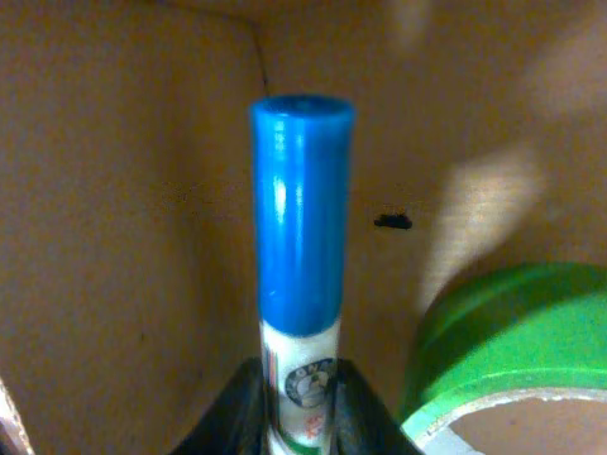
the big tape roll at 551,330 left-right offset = right: 5.8 cm
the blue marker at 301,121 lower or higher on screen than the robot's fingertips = higher
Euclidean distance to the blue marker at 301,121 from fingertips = 6.1 cm
